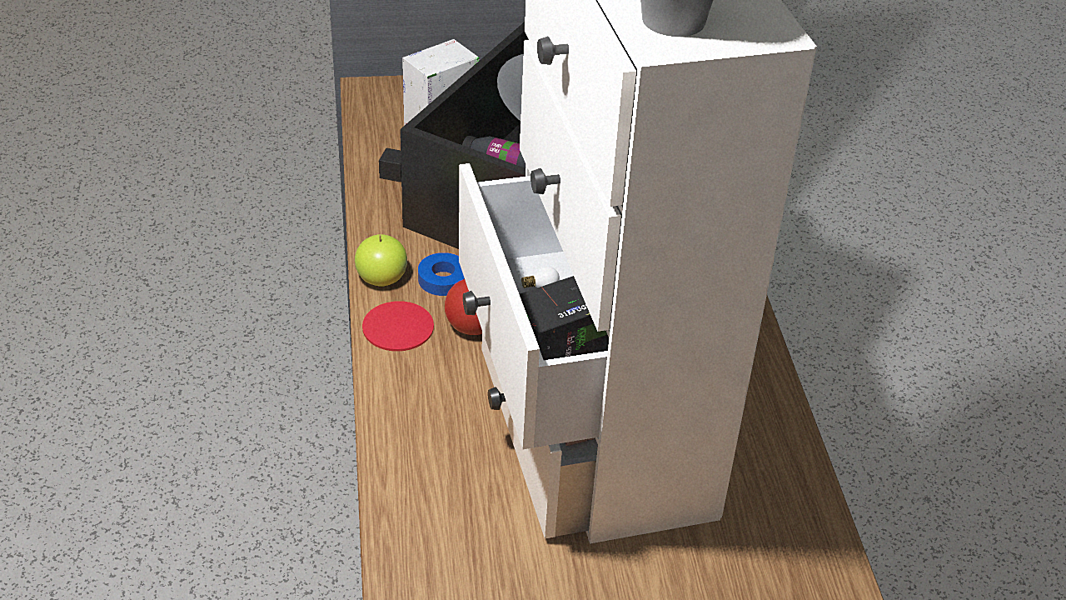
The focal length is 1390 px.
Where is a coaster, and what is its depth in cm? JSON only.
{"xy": [398, 326], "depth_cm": 184.8}
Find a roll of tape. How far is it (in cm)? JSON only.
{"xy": [439, 266], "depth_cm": 193.3}
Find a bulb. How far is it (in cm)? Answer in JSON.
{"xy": [540, 277], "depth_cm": 164.9}
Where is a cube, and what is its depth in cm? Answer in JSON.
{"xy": [391, 165], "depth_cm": 207.7}
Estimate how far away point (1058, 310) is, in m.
3.342
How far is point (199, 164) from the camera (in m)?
3.639
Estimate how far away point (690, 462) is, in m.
1.542
